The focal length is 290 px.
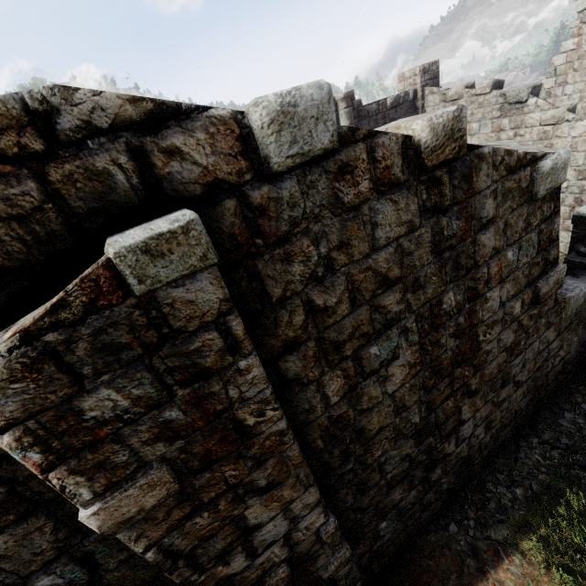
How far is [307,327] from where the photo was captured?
2.61 metres

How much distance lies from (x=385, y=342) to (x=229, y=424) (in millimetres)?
1921

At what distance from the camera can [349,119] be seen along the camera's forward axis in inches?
467

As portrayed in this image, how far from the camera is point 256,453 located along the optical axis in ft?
7.32

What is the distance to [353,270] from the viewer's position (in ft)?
8.78

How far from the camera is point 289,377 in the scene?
8.84 ft

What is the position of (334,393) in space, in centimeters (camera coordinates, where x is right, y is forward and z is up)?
(44, 307, -105)

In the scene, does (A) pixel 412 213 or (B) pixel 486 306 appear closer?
(A) pixel 412 213

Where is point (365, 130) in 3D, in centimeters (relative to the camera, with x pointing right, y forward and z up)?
(57, 229, 127)

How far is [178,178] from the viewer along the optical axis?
5.77 feet

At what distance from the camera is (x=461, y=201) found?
3131 mm

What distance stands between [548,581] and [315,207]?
6755 millimetres

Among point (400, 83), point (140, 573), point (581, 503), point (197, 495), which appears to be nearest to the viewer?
point (197, 495)

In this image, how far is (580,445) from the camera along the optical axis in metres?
5.98

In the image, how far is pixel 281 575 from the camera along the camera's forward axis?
2.85 m

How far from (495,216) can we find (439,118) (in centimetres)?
165

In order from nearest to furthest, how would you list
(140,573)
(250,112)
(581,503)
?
1. (250,112)
2. (140,573)
3. (581,503)

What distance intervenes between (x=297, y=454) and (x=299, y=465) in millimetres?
144

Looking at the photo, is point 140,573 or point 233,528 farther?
point 140,573

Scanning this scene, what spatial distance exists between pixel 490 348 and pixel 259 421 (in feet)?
13.4

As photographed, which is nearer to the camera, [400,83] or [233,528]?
[233,528]

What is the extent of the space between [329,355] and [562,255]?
13889 mm

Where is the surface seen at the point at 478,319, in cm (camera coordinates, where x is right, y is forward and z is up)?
(258, 408, -36)
